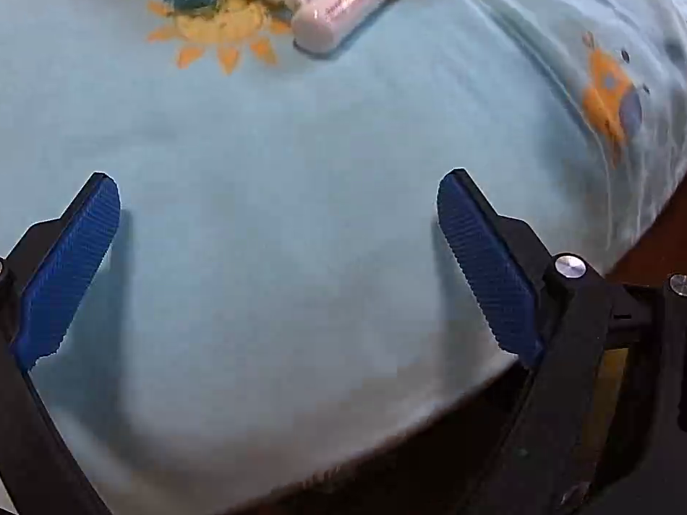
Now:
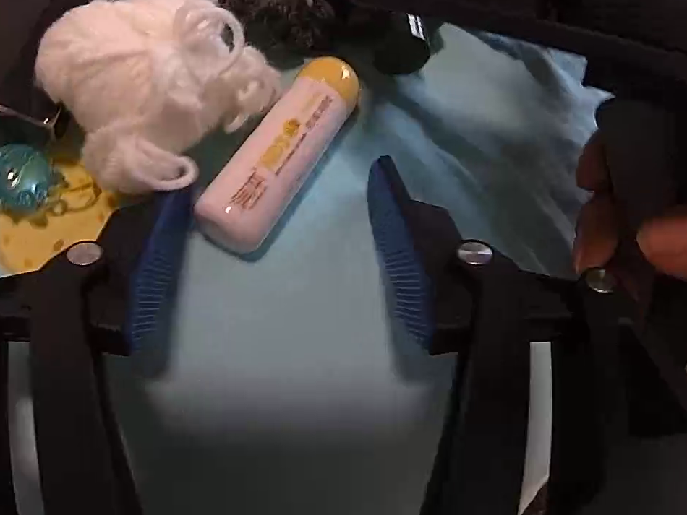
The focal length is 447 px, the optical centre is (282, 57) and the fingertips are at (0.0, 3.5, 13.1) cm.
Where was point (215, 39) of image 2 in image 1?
out of view
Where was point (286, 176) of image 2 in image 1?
[355, 9]
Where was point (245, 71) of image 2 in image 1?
out of view
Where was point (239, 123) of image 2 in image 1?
out of view
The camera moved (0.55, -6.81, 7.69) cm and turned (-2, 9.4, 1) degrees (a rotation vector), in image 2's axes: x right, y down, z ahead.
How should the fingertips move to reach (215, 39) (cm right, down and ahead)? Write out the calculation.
Match in image 1: out of view, so can't triangulate
Estimated depth ≈ 11.3 cm
Right of the camera = (x - centre x) × depth / focal length = (215 - 282) × 11.3 / 447 = -1.7 cm
Down from the camera = (y - centre y) × depth / focal length = (39 - 57) × 11.3 / 447 = -0.5 cm
Offset = (right, down, depth) - fingertips = (-1.7, -0.5, 11.3) - (0.0, 3.5, 13.1) = (-1.7, -4.0, -1.8) cm
Between the fingers? no
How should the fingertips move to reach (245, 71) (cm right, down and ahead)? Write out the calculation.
Match in image 1: out of view, so can't triangulate
Estimated depth ≈ 11.9 cm
Right of the camera = (x - centre x) × depth / focal length = (245 - 282) × 11.9 / 447 = -1.0 cm
Down from the camera = (y - centre y) × depth / focal length = (71 - 57) × 11.9 / 447 = 0.4 cm
Offset = (right, down, depth) - fingertips = (-1.0, 0.4, 11.9) - (0.0, 3.5, 13.1) = (-1.0, -3.1, -1.2) cm
Between the fingers? no
